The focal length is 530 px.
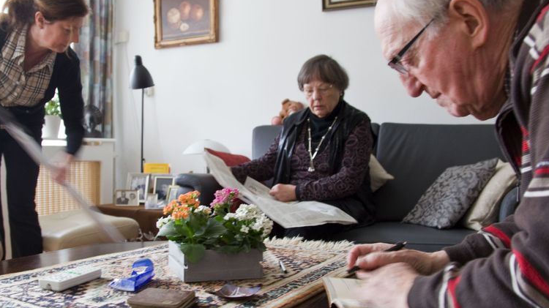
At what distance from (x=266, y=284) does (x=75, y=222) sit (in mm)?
1618

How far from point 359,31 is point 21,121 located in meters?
1.94

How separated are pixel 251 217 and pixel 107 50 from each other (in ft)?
10.1

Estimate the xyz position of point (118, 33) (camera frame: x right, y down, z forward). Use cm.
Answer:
(-115, -89, 389)

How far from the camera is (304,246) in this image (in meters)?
1.48

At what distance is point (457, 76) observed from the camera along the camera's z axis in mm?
815

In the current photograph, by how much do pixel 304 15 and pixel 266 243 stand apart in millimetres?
2103

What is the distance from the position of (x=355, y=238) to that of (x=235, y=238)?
1.16 metres

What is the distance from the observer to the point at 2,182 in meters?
2.85

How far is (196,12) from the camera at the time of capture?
3600 mm

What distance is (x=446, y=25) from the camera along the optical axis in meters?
0.79

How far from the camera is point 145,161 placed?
384 centimetres

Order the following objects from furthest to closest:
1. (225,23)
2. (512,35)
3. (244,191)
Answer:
(225,23)
(244,191)
(512,35)

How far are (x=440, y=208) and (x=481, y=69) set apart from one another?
1.56 metres

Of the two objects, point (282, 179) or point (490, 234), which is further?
point (282, 179)

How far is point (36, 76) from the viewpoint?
6.56ft

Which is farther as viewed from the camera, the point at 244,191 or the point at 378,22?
the point at 244,191

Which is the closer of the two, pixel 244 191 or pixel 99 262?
pixel 99 262

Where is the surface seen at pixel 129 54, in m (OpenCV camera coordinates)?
(-1.07, -0.73, 3.88)

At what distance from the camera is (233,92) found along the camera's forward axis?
3505 millimetres

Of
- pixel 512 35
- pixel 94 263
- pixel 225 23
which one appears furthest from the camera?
pixel 225 23

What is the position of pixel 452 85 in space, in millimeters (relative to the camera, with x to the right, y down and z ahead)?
(271, -103, 828)

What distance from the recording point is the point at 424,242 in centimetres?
201
